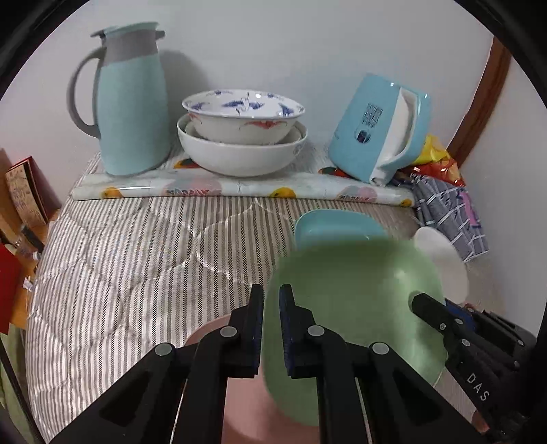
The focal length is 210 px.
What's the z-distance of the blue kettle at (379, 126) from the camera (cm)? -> 27
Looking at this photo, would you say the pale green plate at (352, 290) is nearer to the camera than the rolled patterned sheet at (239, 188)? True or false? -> True
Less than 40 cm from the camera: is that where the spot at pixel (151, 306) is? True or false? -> True
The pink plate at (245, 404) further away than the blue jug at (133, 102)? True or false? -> False
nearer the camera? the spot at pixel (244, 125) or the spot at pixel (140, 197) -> spot at pixel (244, 125)
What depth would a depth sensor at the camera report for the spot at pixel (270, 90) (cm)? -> 33
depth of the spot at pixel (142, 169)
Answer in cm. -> 27
